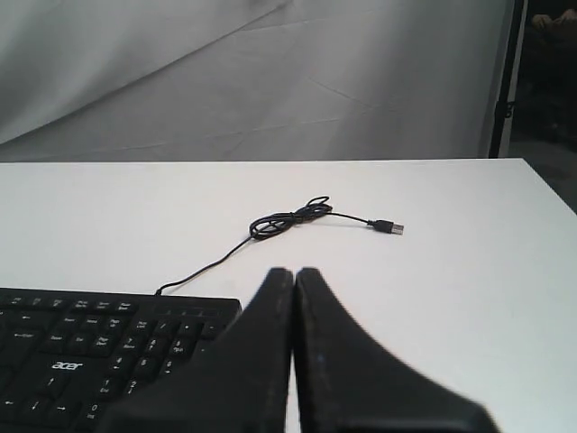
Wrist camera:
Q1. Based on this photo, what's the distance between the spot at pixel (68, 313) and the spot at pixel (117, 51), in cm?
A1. About 80.5 cm, straight-line.

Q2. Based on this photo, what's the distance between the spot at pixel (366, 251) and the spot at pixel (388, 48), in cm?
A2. About 69.2 cm, straight-line.

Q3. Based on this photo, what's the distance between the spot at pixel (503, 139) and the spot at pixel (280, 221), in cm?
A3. About 75.0 cm, straight-line.

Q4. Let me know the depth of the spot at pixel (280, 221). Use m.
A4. The spot at pixel (280, 221) sits about 0.523 m away.

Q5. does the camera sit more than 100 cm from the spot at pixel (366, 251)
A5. No

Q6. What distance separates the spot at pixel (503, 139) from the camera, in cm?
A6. Looks like 104.6 cm.

